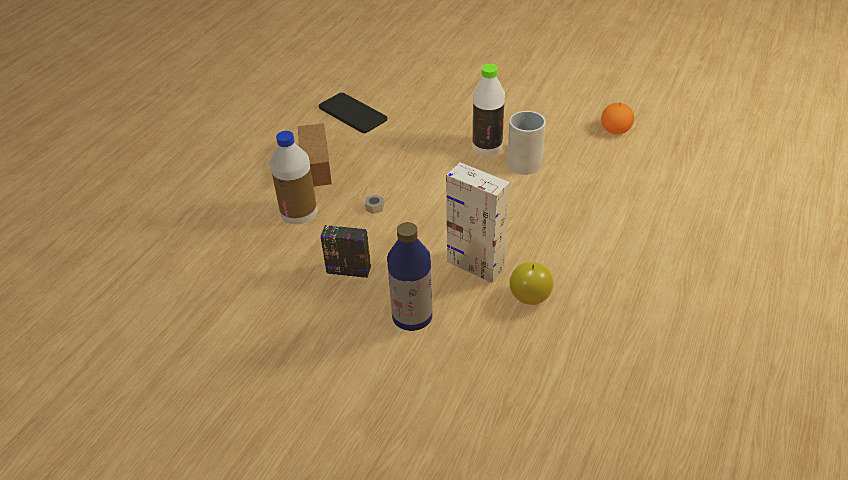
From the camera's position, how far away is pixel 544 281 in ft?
3.991

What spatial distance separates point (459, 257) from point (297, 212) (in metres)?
0.313

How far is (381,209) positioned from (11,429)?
688mm

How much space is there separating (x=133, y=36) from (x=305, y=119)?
0.617 meters

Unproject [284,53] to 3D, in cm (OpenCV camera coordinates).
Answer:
(-33.7, -45.1, 187.1)

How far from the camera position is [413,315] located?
119.8 cm

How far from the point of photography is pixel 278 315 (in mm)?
1255

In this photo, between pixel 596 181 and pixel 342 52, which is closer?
pixel 596 181

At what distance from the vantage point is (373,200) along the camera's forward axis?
1445mm

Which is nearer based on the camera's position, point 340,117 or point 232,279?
point 232,279

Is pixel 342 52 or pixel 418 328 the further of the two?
pixel 342 52

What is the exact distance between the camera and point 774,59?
1784 millimetres

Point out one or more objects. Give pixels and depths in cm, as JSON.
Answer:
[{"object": "phone", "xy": [353, 112], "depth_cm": 166.2}]

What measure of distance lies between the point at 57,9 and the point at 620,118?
152.3 cm

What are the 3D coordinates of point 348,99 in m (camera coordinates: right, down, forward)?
(-0.166, -0.309, 1.700)

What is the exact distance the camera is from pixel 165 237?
1.401 meters

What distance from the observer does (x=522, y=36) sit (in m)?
1.897

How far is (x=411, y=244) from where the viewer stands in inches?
44.22
